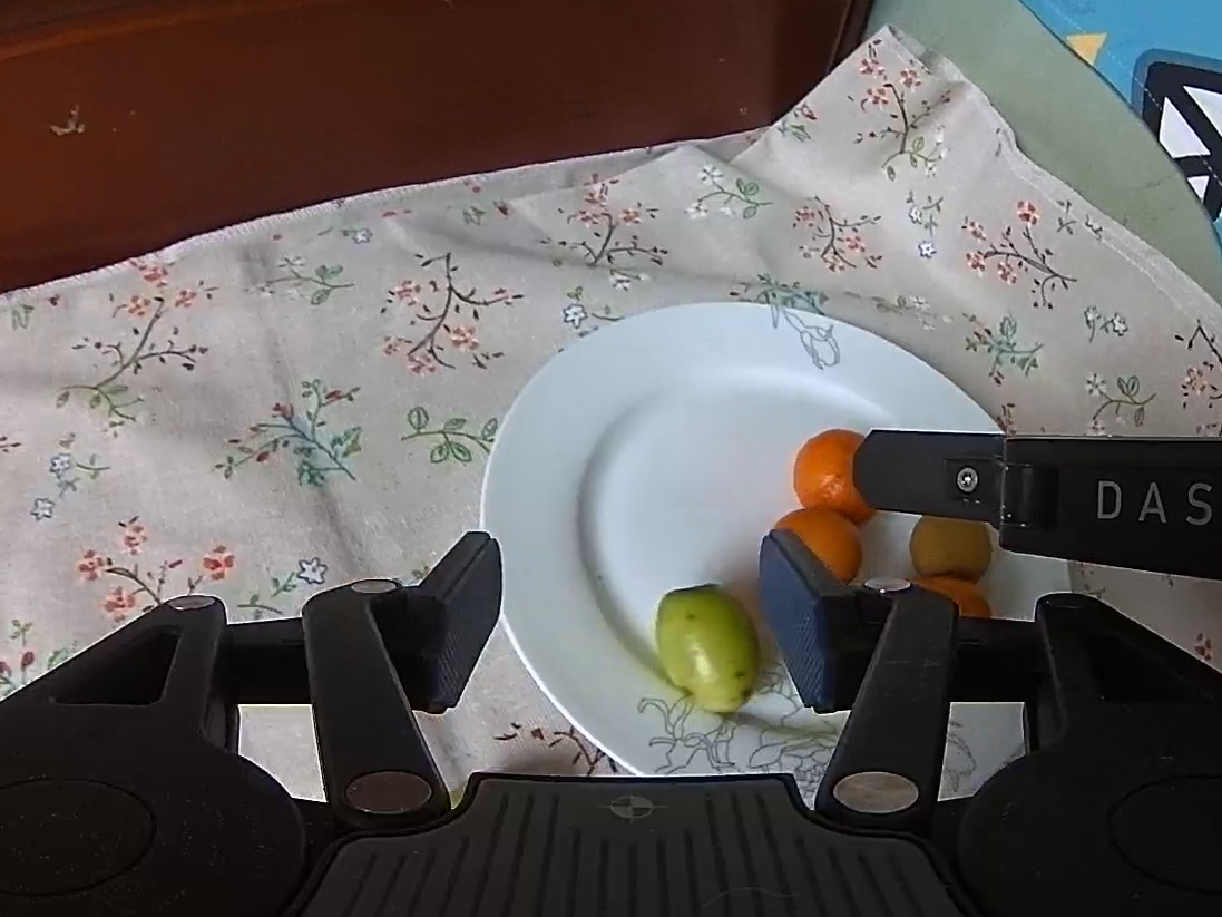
Jaw opening for the green fruit located at x=703, y=628? In metres, please. 0.027
From the camera's point of view, is the white plate located at x=642, y=462 or the green fruit located at x=703, y=628 farther away? white plate
